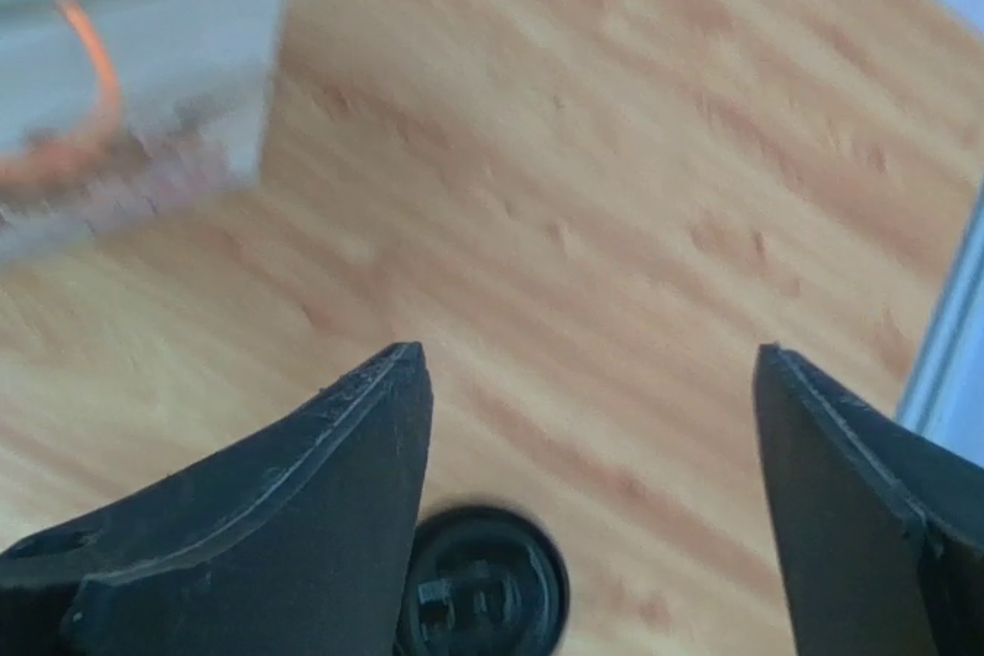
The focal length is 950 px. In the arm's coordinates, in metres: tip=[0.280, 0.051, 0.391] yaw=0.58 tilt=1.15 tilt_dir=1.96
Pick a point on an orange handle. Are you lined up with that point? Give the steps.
Orange handle: pixel (75, 148)
Where the gripper would land if it went straight down: (328, 439)
Gap right in the image ~ -0.112 m
Gap up in the image ~ 0.099 m
Image right, in the arm's axes = (cos(yaw), sin(yaw)) = (cos(0.58), sin(0.58)) = (0.836, 0.548)
Image up, in the arm's axes = (-sin(yaw), cos(yaw)) = (-0.548, 0.836)
Move = gap right * image right + gap up * image up = -0.112 * (0.836, 0.548) + 0.099 * (-0.548, 0.836) = (-0.148, 0.021) m
Target = tip + move = (0.280, 0.051) + (-0.148, 0.021) = (0.132, 0.072) m
Distance to move = sqrt((-0.148)**2 + 0.021**2) = 0.149 m
Lined up (within 0.02 m)? 0.149 >= 0.02, so no
